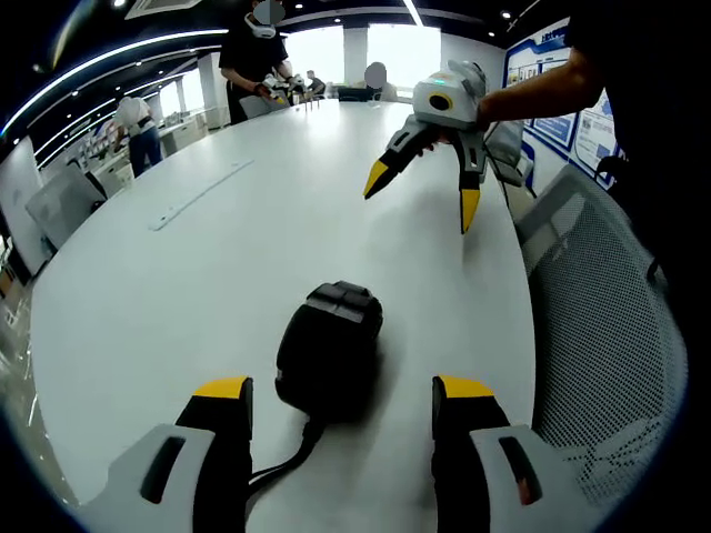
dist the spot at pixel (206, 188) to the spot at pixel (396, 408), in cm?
53.5 cm
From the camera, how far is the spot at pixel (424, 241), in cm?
29.5 cm
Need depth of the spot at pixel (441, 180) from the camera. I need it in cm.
43.6 cm
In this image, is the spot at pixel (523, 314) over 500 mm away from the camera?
no
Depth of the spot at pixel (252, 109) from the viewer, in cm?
109.3 cm
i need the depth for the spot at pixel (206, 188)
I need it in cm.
42.7 cm
